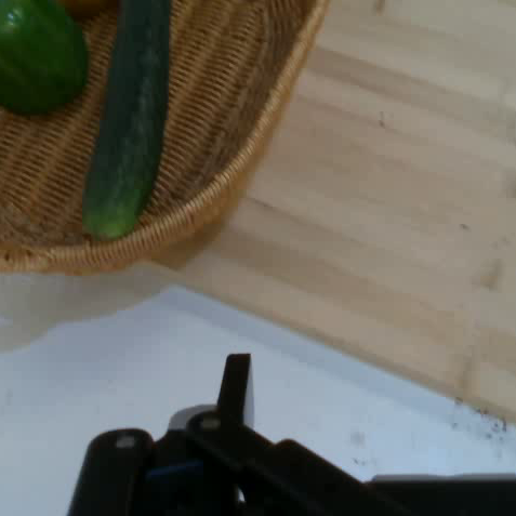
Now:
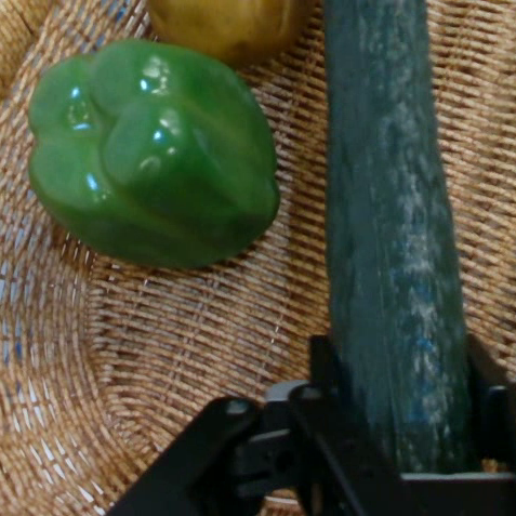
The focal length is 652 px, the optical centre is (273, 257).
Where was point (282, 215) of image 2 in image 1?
[93, 97]
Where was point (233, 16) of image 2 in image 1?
out of view
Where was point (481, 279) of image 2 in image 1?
[194, 130]
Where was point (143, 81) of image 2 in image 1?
out of view
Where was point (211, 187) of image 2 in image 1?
[39, 52]
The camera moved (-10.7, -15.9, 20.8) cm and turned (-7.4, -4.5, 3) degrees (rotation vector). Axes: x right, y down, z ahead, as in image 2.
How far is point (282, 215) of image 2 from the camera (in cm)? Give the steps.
In image 1: (93, 97)
Lens distortion: small
With the camera's turn undone = (93, 97) rotated by (7.4, 4.5, -3) degrees = (131, 17)
Parallax in y = 17 − 215 = -198 px
Pixels from centre = 17 − 257 = -240 px
Depth = (focal length × move down − pixels from centre × move ahead) / parallax = (652 × (-15.9) − (-240) × 20.8) / (-198) = (-10366.8 − (-4992)) / (-198) = -5374.8 / (-198) = 27.1 cm
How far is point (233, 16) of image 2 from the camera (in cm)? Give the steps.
In image 1: out of view, so can't triangulate
Depth ≈ 24.7 cm
